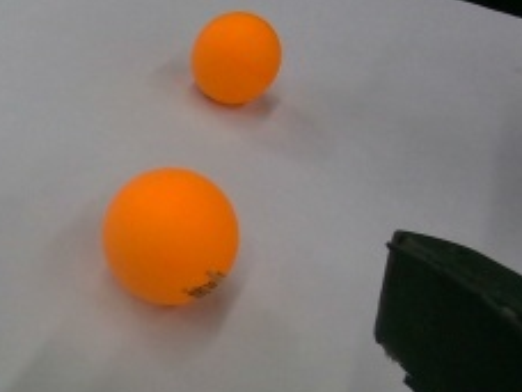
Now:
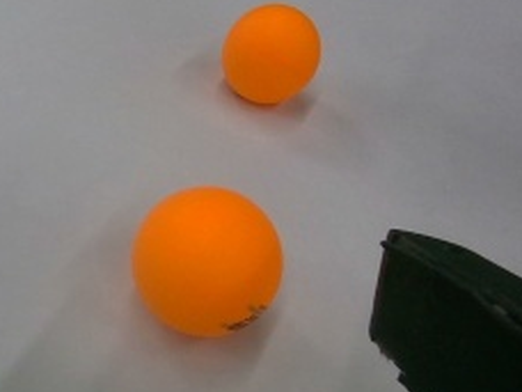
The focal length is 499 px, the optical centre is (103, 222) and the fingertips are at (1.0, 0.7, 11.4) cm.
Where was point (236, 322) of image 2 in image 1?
[196, 287]
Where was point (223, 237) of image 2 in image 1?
[184, 211]
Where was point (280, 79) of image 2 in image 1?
[244, 80]
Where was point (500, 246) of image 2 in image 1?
[449, 229]
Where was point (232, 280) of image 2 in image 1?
[191, 248]
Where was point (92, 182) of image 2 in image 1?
[70, 175]
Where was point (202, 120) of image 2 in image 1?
[173, 119]
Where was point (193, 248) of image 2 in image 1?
[155, 221]
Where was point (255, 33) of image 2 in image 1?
[220, 38]
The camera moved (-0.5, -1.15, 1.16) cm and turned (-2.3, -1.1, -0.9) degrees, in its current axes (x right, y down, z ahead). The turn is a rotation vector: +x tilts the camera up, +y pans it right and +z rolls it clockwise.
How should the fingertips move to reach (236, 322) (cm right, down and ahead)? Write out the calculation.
In image 1: (196, 287)
Lens distortion: small
Corrected for the turn = (196, 287) rotated by (2.3, 1.1, 0.9) degrees = (205, 268)
Shift in y = 268 − 322 = -54 px
Pixels from centre = 268 − 222 = 46 px
Depth = (focal length × move down − pixels from centre × move ahead) ÷ shift = (499 × (-1.15) − 46 × 1.16) ÷ (-54) = (-573.85 − 53.36) ÷ (-54) = -627.21 ÷ (-54) = 11.6 cm
Right of the camera = (x − centre x) × depth ÷ focal length = (236 − 103) × 11.6 ÷ 499 = 3.1 cm
Down from the camera = (y − centre y) × depth ÷ focal length = (322 − 222) × 11.6 ÷ 499 = 2.3 cm
Offset = (right, down, depth) − fingertips = (3.1, 2.3, 11.6) − (1.0, 0.7, 11.4) = (2.1, 1.6, 0.2) cm
Between the fingers? maybe
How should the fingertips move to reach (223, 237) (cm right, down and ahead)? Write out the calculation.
In image 1: (184, 211)
Lens distortion: small
Corrected for the turn = (184, 211) rotated by (2.3, 1.1, 0.9) degrees = (194, 192)
Shift in y = 192 − 237 = -45 px
Pixels from centre = 192 − 222 = -30 px
Depth = (focal length × move down − pixels from centre × move ahead) ÷ shift = (499 × (-1.15) − (-30) × 1.16) ÷ (-45) = (-573.85 − (-34.8)) ÷ (-45) = -539.05 ÷ (-45) = 12.0 cm
Right of the camera = (x − centre x) × depth ÷ focal length = (223 − 103) × 12.0 ÷ 499 = 2.9 cm
Down from the camera = (y − centre y) × depth ÷ focal length = (237 − 222) × 12.0 ÷ 499 = 0.4 cm
Offset = (right, down, depth) − fingertips = (2.9, 0.4, 12.0) − (1.0, 0.7, 11.4) = (1.9, -0.3, 0.6) cm
Between the fingers? maybe
